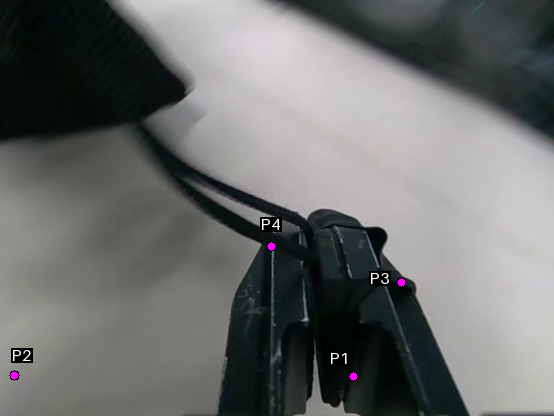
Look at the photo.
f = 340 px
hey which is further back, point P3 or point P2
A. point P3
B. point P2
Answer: B
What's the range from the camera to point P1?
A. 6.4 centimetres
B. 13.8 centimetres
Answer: A
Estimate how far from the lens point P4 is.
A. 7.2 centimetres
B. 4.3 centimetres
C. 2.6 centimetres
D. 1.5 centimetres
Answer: A
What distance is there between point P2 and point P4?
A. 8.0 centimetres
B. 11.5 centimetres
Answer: A
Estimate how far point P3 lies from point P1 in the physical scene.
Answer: 2.0 centimetres.
